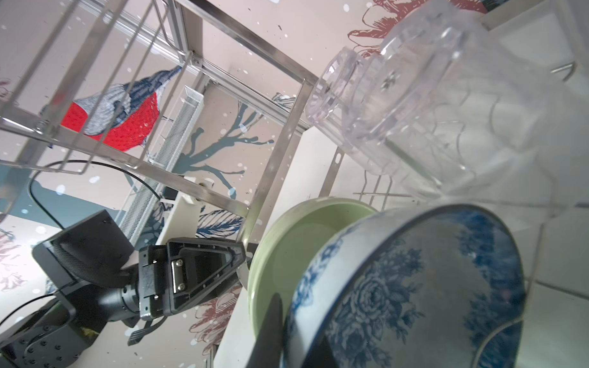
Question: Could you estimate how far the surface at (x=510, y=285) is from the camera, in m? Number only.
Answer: 0.102

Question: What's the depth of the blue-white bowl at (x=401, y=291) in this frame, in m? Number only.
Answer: 0.128

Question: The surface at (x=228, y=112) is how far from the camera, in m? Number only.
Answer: 0.707

